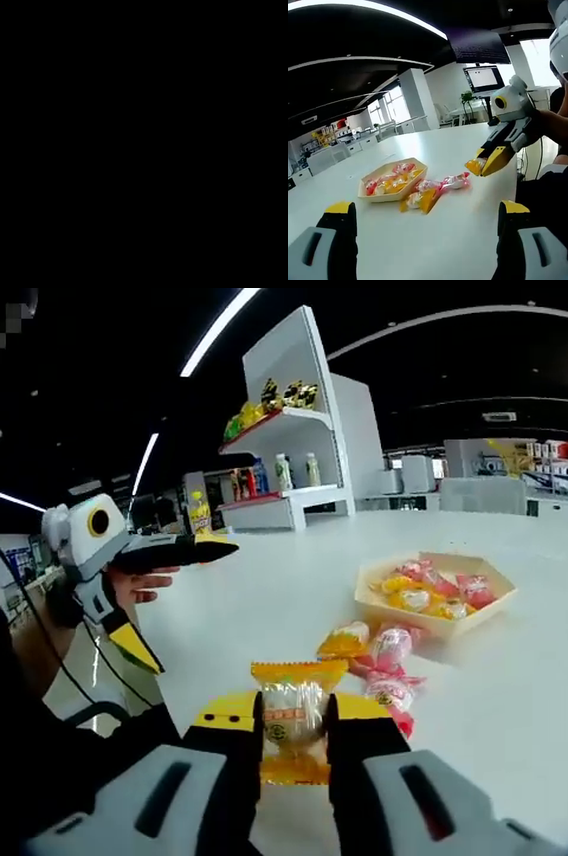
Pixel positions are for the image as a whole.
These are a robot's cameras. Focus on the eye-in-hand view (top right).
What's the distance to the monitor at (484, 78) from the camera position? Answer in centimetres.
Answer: 87.0 centimetres
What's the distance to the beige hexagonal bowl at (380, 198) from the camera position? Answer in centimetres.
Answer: 25.4 centimetres
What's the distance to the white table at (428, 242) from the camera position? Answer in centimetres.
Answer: 14.5 centimetres
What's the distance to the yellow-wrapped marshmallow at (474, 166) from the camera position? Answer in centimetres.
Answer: 19.3 centimetres
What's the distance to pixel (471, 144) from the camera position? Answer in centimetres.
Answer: 47.0 centimetres
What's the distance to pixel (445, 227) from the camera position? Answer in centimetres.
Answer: 16.6 centimetres
